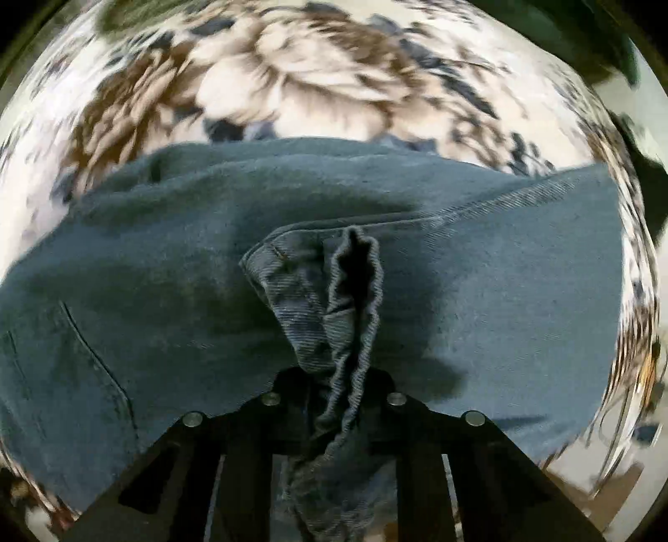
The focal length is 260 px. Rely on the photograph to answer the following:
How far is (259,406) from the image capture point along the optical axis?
74mm

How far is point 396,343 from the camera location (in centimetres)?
10.9

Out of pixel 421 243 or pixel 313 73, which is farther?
pixel 313 73

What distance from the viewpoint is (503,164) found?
18.2 centimetres

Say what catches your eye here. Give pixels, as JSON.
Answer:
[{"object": "pants", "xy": [355, 300]}]

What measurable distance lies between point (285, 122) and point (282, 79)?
6.1 centimetres

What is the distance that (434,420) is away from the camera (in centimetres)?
6.7

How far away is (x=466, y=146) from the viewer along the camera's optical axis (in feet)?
0.599

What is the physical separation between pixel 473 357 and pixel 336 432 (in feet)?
0.245

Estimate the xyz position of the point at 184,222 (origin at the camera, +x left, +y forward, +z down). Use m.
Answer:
(0.070, 0.105, -0.028)

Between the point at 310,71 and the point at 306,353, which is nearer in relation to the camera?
the point at 306,353

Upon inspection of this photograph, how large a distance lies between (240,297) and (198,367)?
0.040 m

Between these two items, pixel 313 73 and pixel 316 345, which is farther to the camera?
pixel 313 73

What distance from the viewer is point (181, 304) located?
0.341 feet

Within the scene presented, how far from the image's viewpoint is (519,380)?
109 mm

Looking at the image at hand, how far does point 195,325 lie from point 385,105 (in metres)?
0.224

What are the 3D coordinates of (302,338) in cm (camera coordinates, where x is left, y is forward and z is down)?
(1.1, 9.3, 2.1)

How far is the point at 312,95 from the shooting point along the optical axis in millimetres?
186
